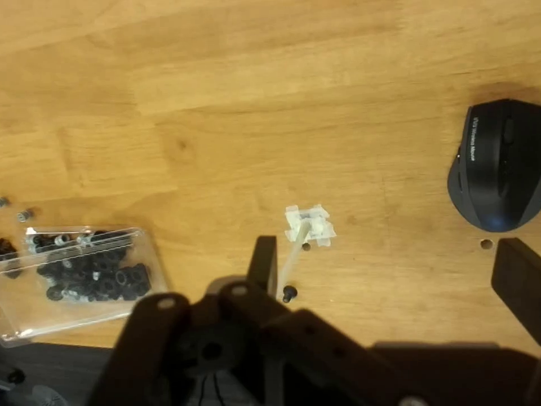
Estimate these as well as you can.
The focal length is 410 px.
The front-to-back separation from the mouse seen at (499, 169) back to the small dark screw seen at (290, 292) is 16 centimeters.
The front-to-back separation from the spot at (461, 353) back to the spot at (226, 164) is 31 centimeters.
The front-to-back separation from the spot at (486, 313) back to the spot at (15, 140) is 12 centimeters.
The front-to-back separation from the spot at (325, 361) back to the spot at (371, 291) is 32 centimeters.
The distance from the camera to the spot at (200, 30) comes out to 35 centimeters.
The distance of the mouse seen at (499, 169) from the small dark screw seen at (290, 292) is about 24 centimeters.
Measured point to point, the spot at (226, 164) and the spot at (461, 353) are 33 centimeters apart.
